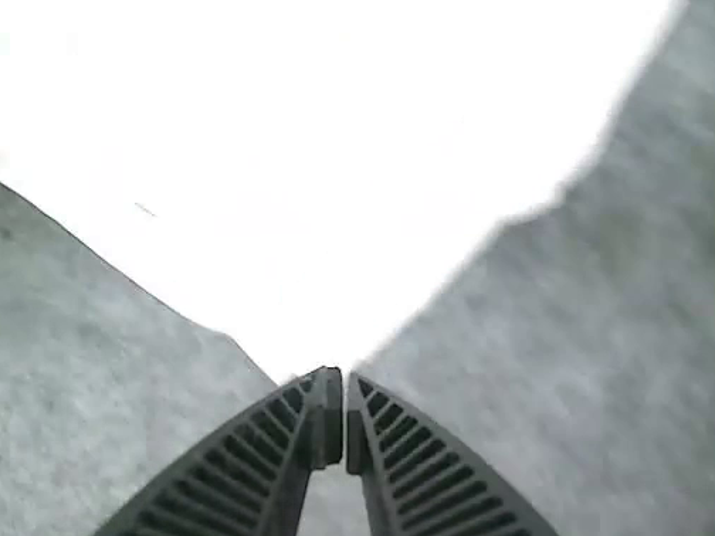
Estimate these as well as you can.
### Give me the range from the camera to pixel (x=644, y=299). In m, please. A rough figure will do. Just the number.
0.20

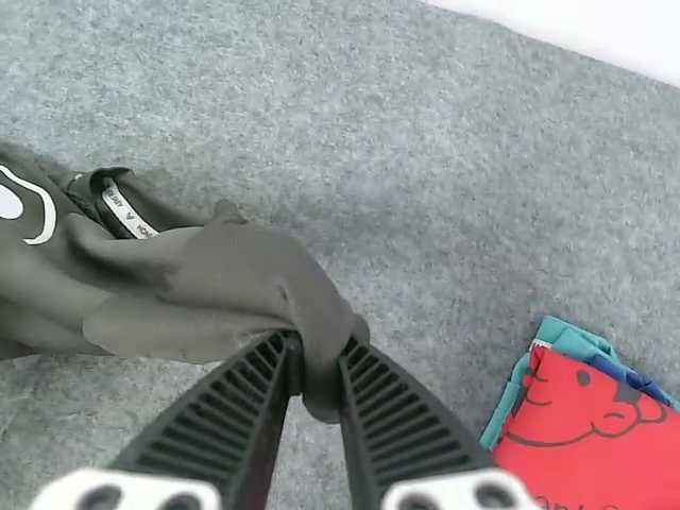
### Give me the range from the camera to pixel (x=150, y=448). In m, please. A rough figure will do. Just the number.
0.08

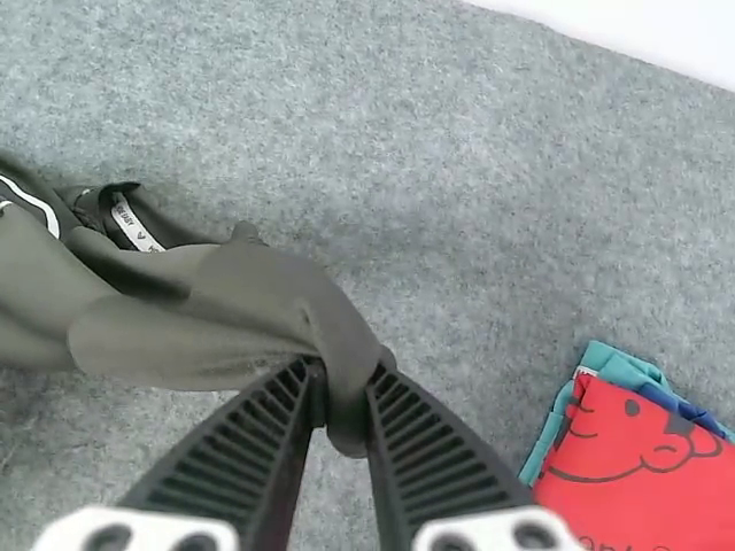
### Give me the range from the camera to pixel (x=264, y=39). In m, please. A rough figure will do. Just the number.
0.35

